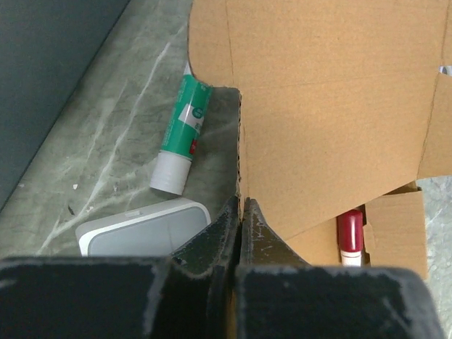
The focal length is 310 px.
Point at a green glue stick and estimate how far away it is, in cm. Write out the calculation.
Position in the image: (183, 129)
Endpoints: (168, 126), (198, 134)
Span in the image = √((198 − 168)² + (134 − 126)²) = 31 px
Physical span ≈ 1.8 cm
Depth = focal length × physical span / span in the image = 310 × 1.8 / 31 = 18.0 cm
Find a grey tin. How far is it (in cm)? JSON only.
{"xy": [143, 234], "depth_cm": 16.7}
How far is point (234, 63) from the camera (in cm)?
13.4
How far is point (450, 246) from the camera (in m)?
0.422
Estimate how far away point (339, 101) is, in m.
0.186
